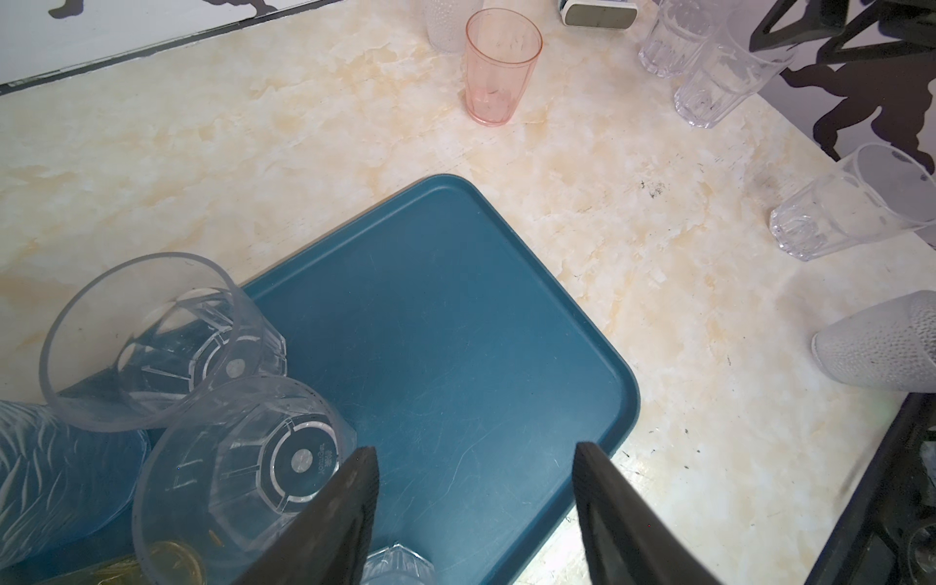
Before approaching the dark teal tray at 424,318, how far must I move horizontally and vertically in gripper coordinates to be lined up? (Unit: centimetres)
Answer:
left 3.8 centimetres / down 6.3 centimetres
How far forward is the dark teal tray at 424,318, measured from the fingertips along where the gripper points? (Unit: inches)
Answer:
6.7 inches
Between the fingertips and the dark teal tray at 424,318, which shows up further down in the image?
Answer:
the fingertips
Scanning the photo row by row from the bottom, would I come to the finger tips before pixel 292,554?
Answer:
no
